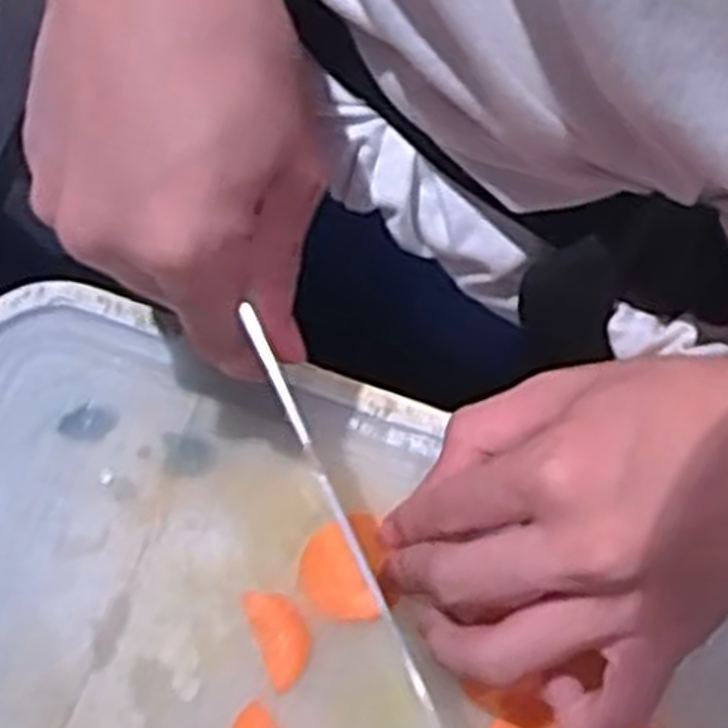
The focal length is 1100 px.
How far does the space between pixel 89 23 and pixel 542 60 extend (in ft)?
0.374

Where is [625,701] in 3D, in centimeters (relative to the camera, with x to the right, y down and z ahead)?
(6.9, 8.9, 28.5)

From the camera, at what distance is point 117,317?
1.291 ft

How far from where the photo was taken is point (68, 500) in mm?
378

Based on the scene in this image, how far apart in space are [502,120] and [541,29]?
0.090 ft

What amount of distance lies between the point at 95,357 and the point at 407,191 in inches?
4.84

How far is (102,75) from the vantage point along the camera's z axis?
0.284 m

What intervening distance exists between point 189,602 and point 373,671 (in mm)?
62

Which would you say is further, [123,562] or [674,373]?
[123,562]

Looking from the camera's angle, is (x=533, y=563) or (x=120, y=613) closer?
(x=533, y=563)

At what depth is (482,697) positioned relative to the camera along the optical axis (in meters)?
0.338

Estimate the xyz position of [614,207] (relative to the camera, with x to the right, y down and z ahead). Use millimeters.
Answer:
(76, -47, 322)

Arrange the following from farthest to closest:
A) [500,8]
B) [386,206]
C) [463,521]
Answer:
[386,206]
[463,521]
[500,8]

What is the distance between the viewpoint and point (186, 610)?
0.361 m

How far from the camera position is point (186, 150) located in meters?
0.279

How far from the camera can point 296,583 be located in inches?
14.13

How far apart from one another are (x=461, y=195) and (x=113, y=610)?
0.170 m

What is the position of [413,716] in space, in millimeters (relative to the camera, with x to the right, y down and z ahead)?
(16, 107, 341)

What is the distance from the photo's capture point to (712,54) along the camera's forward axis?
0.239 metres

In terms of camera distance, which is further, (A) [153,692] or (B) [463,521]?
(A) [153,692]

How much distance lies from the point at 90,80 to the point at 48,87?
19 mm

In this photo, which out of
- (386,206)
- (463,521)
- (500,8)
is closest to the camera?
(500,8)

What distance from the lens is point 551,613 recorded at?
0.965ft
